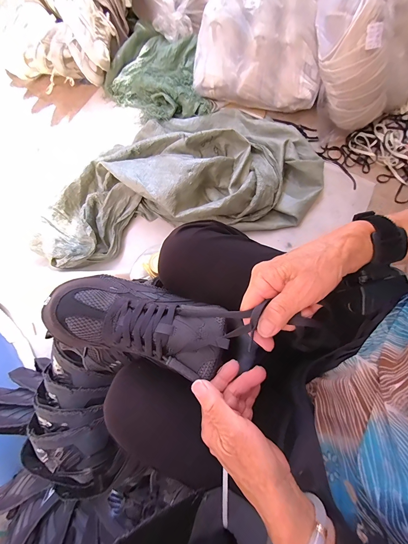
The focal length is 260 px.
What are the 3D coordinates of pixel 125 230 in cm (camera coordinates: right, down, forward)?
(-25.0, -13.0, 82.4)

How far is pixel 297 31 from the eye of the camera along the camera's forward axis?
79.9 centimetres

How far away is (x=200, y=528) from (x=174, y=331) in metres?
0.220

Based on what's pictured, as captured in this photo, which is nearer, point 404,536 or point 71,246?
point 404,536

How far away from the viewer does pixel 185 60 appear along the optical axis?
96.3 cm

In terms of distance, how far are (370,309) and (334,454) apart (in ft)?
0.600

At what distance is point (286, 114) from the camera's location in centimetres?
92.0

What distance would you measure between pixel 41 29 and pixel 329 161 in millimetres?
1146

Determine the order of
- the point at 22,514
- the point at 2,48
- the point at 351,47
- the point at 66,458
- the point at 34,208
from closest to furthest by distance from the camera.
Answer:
the point at 66,458 < the point at 22,514 < the point at 351,47 < the point at 34,208 < the point at 2,48

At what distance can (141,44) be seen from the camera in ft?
3.183

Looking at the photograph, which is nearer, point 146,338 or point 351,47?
point 146,338

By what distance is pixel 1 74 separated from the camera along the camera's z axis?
102.9 cm

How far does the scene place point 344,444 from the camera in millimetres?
297

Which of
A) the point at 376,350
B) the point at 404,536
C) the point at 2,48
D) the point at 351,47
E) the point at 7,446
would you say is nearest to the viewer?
the point at 404,536

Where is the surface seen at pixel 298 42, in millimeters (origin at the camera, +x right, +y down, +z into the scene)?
(296, -715, 811)

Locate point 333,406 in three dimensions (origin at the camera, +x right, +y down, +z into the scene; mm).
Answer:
(159, 165, 319)

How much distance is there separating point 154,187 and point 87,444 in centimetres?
57.2

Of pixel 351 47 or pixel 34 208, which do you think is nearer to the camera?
pixel 351 47

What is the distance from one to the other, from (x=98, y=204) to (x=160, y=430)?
671mm

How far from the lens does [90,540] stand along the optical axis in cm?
49.2

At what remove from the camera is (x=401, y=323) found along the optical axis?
315mm

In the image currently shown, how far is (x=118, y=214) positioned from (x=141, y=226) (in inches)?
3.07

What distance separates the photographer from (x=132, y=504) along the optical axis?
501 mm
